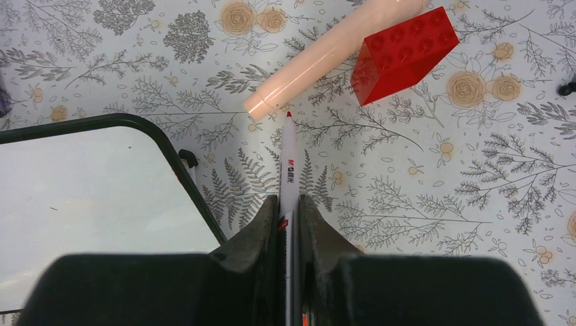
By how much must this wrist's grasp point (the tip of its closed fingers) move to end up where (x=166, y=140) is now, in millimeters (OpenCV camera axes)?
(-68, -32, 13)

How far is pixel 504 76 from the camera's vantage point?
0.30m

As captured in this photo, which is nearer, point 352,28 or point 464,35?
point 352,28

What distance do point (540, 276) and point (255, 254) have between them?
34.7 centimetres

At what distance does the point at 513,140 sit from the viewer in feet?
0.98

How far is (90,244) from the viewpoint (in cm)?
21.8

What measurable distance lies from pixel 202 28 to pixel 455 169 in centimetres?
31.9

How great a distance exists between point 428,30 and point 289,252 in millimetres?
200

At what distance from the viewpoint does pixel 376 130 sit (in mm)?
313

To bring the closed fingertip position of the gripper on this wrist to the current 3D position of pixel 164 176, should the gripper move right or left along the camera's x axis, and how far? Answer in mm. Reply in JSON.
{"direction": "left", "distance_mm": 77}

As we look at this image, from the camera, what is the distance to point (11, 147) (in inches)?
6.11

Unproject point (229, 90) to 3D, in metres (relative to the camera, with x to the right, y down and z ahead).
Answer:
(-0.069, -0.085, 0.328)

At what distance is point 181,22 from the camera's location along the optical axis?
0.34m

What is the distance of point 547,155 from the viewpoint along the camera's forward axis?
0.974 ft

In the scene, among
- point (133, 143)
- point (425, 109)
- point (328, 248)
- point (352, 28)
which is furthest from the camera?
point (425, 109)

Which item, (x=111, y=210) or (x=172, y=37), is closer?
(x=111, y=210)

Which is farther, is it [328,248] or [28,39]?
[28,39]

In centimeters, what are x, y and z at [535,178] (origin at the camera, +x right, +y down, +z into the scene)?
(25.0, 1.2, 29.7)

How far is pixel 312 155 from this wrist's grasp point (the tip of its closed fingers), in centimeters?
17.2

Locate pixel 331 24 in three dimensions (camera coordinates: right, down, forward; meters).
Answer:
(0.045, -0.157, 0.323)

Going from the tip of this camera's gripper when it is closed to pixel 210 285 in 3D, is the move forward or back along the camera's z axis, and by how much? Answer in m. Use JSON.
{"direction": "back", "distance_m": 0.111}

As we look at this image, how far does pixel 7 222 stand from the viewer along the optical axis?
0.19m

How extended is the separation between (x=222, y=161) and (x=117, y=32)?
7.95 inches

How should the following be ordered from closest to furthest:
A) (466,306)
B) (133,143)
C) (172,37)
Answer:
(466,306) < (133,143) < (172,37)

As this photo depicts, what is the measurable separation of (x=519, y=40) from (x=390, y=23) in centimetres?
14.4

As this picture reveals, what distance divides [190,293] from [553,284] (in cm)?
38.8

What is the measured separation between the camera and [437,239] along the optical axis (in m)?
0.30
